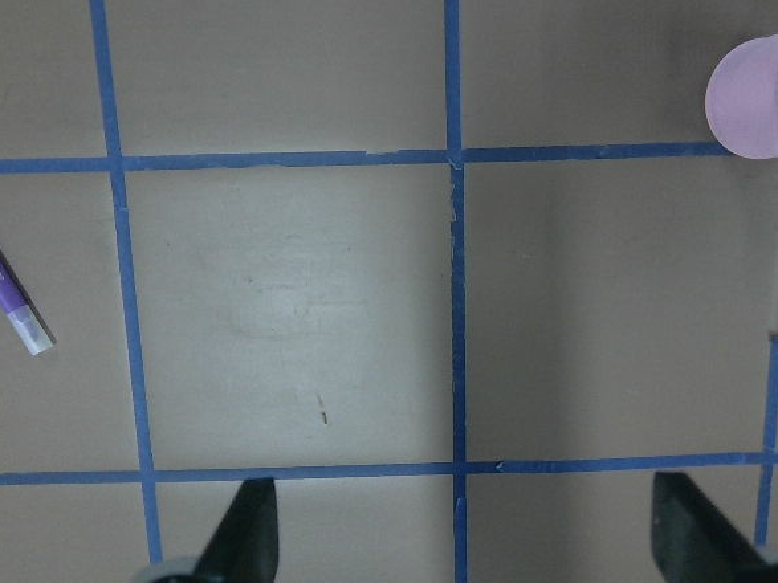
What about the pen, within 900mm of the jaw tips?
yes

